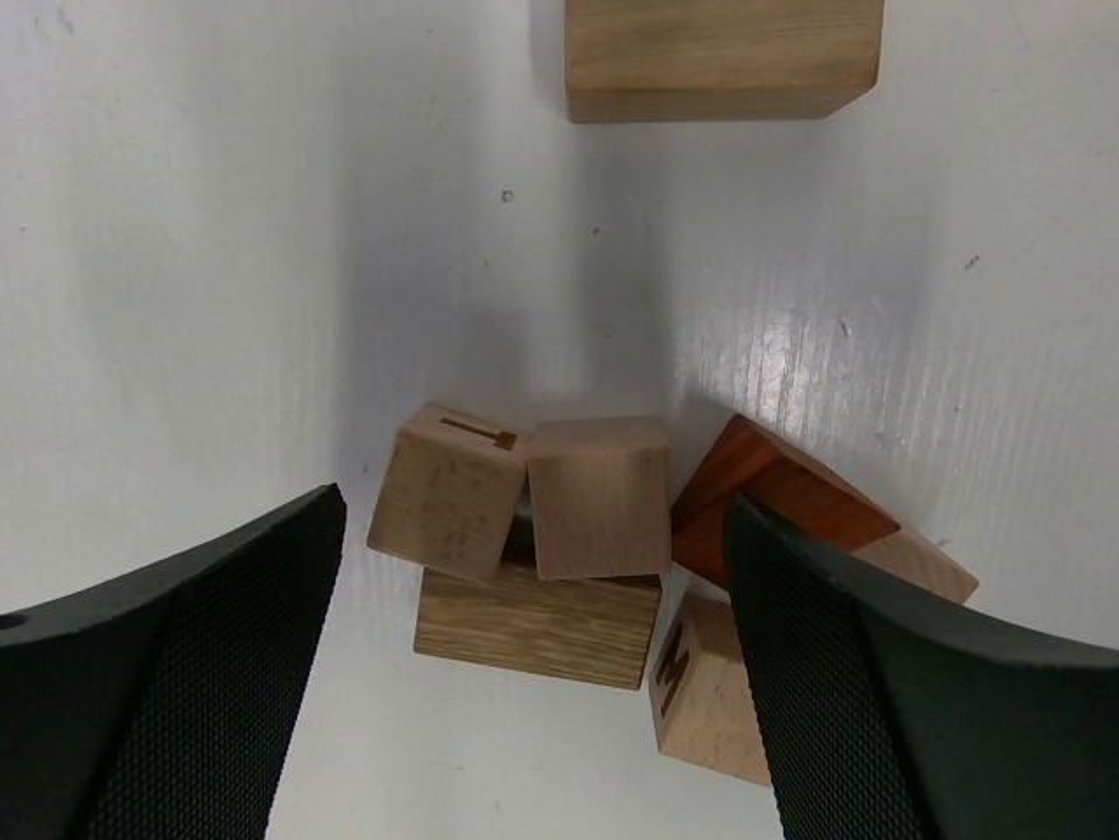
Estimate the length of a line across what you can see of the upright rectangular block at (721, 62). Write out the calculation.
True size ~ 5.8 cm
Endpoints: (565, 62), (878, 62)
Apparent size = 878 - 565 = 313 px
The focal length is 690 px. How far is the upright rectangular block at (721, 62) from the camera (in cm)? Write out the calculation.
Distance from the camera = focal length * true size / apparent size = 690 * 5.8 / 313 = 12.8 cm
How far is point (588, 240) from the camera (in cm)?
16.3
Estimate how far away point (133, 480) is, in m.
0.181
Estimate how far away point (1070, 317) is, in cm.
16.4
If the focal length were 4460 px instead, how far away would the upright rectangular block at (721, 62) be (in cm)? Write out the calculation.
Distance from the camera = focal length * true size / apparent size = 4460 * 5.8 / 313 = 82.6 cm
